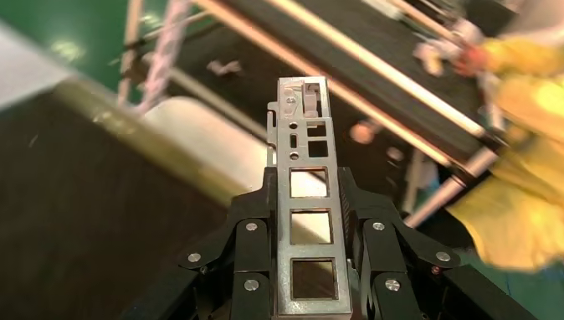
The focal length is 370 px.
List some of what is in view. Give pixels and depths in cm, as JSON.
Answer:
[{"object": "black container", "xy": [39, 215], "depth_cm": 37.8}]

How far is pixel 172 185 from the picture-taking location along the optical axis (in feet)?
1.58

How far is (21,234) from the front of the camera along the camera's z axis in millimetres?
360

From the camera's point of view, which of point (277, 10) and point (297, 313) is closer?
point (297, 313)

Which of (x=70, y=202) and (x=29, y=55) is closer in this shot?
(x=70, y=202)

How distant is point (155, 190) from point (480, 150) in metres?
0.83

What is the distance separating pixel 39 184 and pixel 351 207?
1.293 feet

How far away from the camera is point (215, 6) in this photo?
987mm

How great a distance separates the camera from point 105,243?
39.6 cm

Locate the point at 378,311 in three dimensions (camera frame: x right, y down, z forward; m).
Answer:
(0.023, 0.037, 0.086)

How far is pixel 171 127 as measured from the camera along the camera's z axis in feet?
1.82

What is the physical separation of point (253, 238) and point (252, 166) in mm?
474

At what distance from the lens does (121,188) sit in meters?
0.44

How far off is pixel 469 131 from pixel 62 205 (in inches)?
36.03

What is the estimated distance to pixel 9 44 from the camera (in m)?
0.68

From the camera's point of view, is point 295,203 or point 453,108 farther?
point 453,108

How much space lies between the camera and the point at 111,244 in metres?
0.40

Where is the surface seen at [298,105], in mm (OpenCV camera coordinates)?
(8, -28, 189)
